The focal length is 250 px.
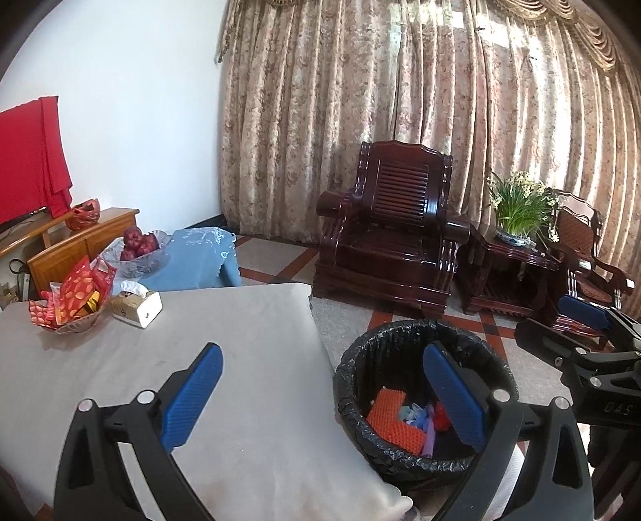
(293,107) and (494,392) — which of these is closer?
(494,392)

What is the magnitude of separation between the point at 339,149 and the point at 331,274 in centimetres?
111.8

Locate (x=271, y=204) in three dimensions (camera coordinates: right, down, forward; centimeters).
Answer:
(-45.4, -52.3, 226.2)

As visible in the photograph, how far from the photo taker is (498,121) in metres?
1.377

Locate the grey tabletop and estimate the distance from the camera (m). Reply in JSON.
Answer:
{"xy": [250, 353], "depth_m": 0.434}

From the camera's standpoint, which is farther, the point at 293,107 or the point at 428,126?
the point at 293,107

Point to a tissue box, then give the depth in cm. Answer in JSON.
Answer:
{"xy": [137, 306], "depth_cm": 43.7}

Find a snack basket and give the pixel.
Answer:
[70,308]

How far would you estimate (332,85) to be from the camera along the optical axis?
5.577 feet

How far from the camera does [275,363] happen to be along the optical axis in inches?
16.45

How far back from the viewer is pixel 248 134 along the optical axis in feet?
6.742

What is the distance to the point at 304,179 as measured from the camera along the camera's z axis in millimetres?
2092

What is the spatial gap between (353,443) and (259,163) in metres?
2.341

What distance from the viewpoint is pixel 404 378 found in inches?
20.05

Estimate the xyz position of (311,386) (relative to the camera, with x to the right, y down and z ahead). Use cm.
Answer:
(-1.6, 20.7, 37.7)

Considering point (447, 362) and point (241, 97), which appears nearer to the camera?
point (447, 362)

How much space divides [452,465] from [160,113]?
2.528 m

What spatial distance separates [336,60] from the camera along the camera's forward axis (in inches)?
62.49

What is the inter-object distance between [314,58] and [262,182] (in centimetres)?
128.4

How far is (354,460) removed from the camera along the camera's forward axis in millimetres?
254

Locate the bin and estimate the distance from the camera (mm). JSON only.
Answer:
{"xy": [425, 402], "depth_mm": 511}
